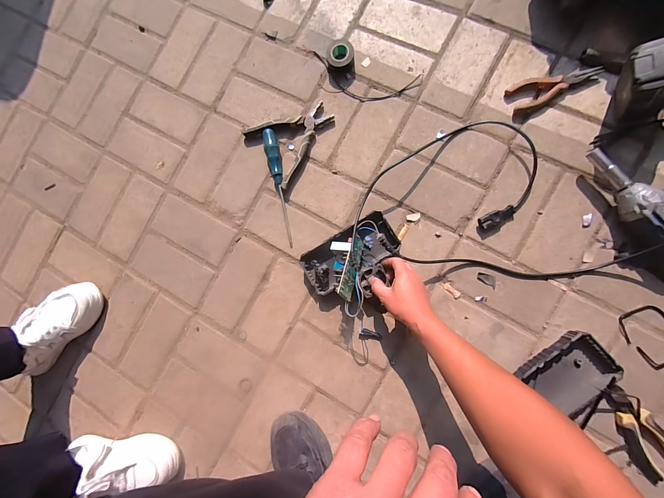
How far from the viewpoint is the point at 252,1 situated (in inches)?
25.31

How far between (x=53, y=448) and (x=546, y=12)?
1.20 meters

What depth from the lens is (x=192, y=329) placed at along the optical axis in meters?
0.60

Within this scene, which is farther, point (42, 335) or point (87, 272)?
point (87, 272)

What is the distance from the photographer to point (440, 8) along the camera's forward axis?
22.51 inches

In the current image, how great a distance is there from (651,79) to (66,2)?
123.3cm

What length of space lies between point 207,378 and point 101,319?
27.9cm

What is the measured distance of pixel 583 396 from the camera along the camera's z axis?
1.519 ft

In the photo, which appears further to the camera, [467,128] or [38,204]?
[38,204]

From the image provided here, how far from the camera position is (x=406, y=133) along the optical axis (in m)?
0.56

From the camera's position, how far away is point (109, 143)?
0.67 m

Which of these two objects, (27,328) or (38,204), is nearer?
(27,328)

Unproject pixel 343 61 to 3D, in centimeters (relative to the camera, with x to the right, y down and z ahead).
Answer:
(2.3, -37.3, 56.6)

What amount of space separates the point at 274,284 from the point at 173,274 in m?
0.23

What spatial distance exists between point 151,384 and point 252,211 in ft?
1.41

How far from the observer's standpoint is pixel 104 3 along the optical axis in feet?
2.28

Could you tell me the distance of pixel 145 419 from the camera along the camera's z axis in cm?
60.7

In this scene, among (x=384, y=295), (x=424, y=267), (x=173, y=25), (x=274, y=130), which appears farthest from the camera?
(x=173, y=25)

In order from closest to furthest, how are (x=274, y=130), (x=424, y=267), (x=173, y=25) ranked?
(x=424, y=267)
(x=274, y=130)
(x=173, y=25)

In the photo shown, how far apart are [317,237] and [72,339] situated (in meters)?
0.57

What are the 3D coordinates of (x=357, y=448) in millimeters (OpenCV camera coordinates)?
(15, 119, 169)

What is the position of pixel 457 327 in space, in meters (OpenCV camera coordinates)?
(0.229, 0.143, 0.517)

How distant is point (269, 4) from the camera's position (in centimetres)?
63.0
